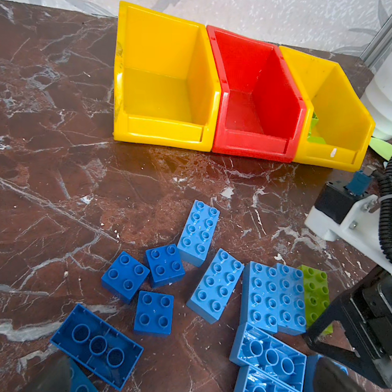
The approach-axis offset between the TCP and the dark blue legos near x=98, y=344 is 0.084 m.
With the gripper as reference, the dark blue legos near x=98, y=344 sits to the left.
